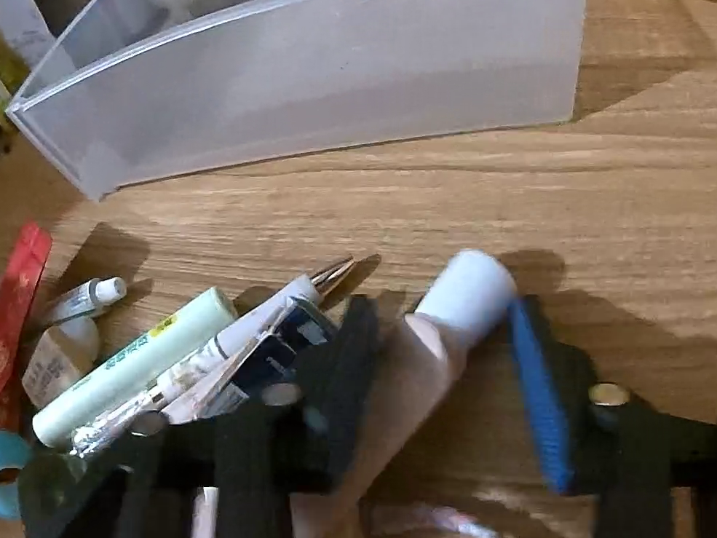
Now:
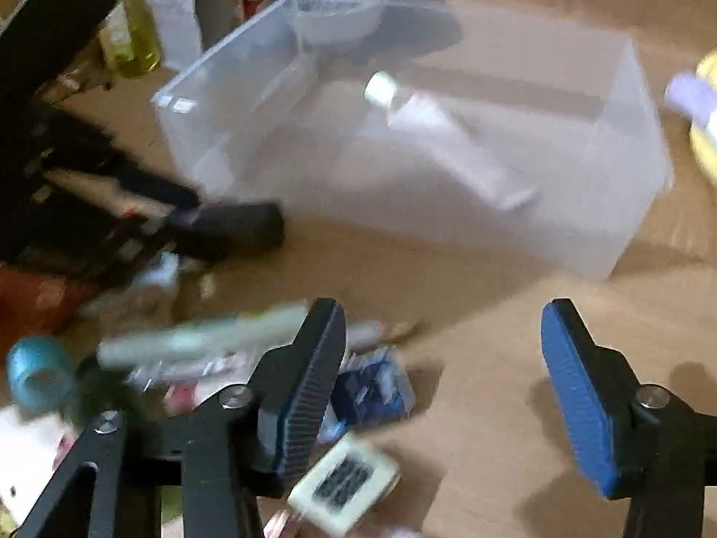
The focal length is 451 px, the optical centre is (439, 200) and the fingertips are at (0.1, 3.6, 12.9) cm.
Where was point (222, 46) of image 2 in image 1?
[73, 25]
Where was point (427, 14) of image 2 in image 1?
out of view
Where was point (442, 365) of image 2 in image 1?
[410, 293]
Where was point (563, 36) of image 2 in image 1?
out of view
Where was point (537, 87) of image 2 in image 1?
out of view
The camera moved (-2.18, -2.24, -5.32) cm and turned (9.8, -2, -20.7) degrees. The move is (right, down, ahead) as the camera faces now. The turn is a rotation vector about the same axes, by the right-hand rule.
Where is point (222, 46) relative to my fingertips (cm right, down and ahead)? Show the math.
Match in image 1: (73, 25)
Lens distortion: too large to triangulate
Estimated depth ≈ 24.0 cm
Right of the camera ≈ -13.2 cm
Down from the camera ≈ -9.4 cm
From the fingertips = (right, down, depth) - fingertips = (-13.2, -9.4, 24.0) - (0.1, 3.6, 12.9) = (-13.3, -13.0, 11.1) cm
Between the fingers? no
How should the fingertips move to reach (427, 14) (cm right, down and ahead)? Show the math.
Match in image 1: out of view, so can't triangulate
Estimated depth ≈ 30.5 cm
Right of the camera ≈ -0.8 cm
Down from the camera ≈ -13.4 cm
From the fingertips = (right, down, depth) - fingertips = (-0.8, -13.4, 30.5) - (0.1, 3.6, 12.9) = (-0.9, -17.0, 17.6) cm
Between the fingers? no
